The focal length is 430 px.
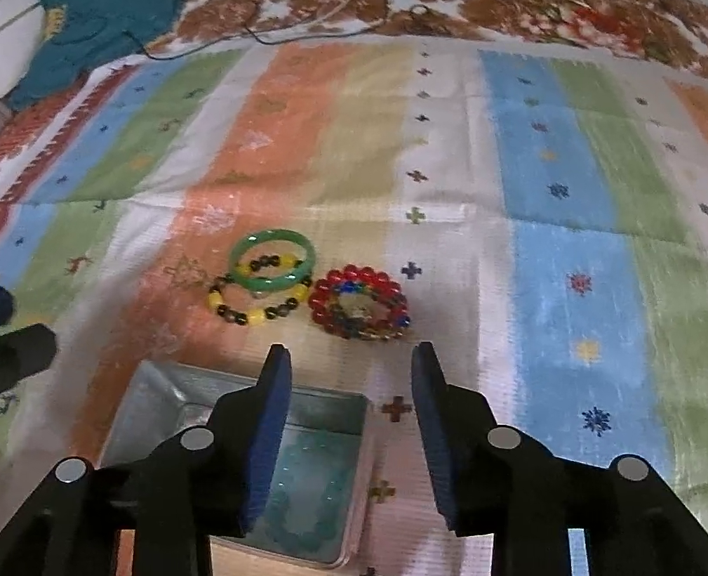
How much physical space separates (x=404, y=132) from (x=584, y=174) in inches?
7.93

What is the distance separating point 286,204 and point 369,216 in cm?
8.1

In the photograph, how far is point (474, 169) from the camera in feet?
1.334

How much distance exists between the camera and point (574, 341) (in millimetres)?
290

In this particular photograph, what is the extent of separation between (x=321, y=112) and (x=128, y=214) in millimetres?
255

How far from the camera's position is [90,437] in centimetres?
25.9

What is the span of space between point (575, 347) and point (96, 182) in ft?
1.752

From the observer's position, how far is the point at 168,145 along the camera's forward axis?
18.99 inches

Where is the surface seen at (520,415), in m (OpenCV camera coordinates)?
(0.108, 0.085, 0.261)

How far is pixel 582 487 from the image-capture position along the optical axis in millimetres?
64

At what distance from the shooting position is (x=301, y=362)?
12.03 inches

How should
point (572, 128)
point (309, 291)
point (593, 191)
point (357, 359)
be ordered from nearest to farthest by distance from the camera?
point (357, 359), point (309, 291), point (593, 191), point (572, 128)

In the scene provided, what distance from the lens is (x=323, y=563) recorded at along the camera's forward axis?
164 millimetres

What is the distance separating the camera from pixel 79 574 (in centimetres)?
4.6

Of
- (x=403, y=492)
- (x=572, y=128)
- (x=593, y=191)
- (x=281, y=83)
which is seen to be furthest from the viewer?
(x=281, y=83)

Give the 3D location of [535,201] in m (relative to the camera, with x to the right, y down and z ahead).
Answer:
(0.170, -0.079, 0.376)

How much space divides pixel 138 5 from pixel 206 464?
103.2 centimetres

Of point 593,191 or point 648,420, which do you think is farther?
point 593,191

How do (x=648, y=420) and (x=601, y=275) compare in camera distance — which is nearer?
(x=648, y=420)

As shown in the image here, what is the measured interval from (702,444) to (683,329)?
0.332 ft

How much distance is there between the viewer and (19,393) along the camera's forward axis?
0.283 meters

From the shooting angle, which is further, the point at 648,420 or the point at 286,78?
the point at 286,78

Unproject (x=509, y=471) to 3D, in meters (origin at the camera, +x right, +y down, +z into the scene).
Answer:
(0.028, 0.034, 0.070)
